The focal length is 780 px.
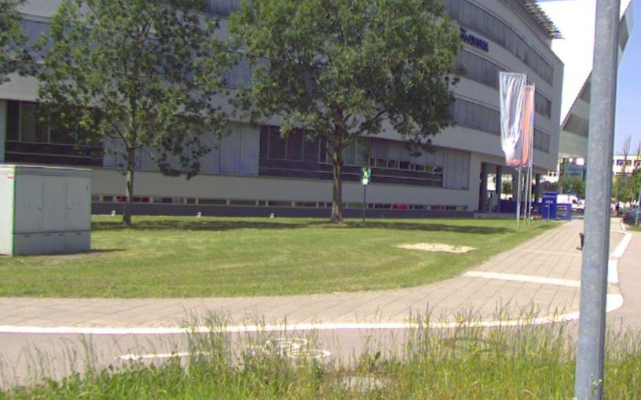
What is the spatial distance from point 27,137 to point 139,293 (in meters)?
26.3

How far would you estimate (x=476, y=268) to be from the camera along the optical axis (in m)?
15.5

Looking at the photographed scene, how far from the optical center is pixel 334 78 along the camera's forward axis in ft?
93.0

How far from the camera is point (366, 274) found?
1331 centimetres

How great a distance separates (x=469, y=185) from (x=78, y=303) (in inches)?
1921

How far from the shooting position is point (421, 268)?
14.7m

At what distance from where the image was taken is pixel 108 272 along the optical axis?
12477 mm

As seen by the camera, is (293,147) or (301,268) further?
(293,147)

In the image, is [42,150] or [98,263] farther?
[42,150]

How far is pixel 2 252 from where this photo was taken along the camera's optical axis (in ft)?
47.2

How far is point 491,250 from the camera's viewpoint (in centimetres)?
1998

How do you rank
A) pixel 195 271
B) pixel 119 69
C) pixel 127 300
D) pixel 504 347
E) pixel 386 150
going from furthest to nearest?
pixel 386 150 → pixel 119 69 → pixel 195 271 → pixel 127 300 → pixel 504 347

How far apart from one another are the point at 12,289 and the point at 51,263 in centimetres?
295

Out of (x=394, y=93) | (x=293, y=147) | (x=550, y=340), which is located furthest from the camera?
(x=293, y=147)

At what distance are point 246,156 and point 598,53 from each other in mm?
36107

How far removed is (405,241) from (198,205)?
19.5 meters

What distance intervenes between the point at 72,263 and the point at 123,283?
7.89ft

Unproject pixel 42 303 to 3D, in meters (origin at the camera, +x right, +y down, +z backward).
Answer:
(-3.41, 1.24, -9.58)

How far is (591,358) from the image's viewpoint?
7.25m

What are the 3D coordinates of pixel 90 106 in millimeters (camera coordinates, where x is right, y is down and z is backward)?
(-8300, -3267, -28451)

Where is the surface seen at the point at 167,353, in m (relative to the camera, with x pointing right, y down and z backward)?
(-1.43, 1.38, -7.27)

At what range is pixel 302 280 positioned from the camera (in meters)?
12.4

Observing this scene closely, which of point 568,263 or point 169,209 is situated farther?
point 169,209
